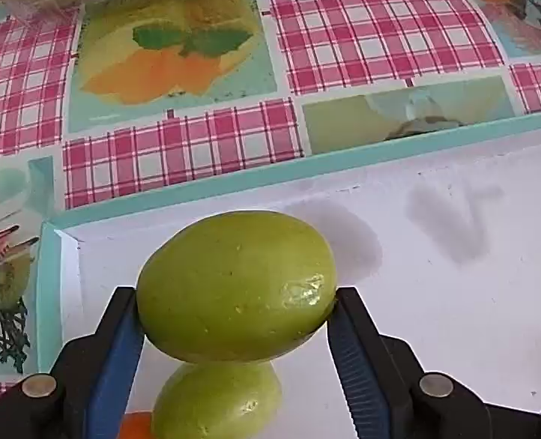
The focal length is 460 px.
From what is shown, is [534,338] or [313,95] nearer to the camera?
[534,338]

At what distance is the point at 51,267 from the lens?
0.616 ft

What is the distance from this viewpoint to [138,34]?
25.1cm

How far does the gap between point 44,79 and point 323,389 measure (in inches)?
9.07

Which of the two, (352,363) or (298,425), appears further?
(298,425)

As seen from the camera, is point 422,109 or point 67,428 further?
point 422,109

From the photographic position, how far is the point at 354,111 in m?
0.222

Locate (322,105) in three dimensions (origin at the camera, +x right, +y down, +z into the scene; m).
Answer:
(0.027, -0.057, 0.224)

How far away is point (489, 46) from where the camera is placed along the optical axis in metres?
0.228

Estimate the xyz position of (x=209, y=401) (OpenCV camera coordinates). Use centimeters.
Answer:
(-2.0, 6.5, 15.2)

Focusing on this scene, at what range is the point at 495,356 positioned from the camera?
7.25 inches

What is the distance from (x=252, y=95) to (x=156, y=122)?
5.1 centimetres

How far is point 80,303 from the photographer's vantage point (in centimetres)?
20.2

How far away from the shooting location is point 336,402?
7.25 inches

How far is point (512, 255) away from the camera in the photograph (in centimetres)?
19.7

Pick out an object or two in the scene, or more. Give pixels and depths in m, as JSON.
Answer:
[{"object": "fruit", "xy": [236, 285], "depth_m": 0.104}]

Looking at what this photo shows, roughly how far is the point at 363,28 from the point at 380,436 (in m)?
0.219
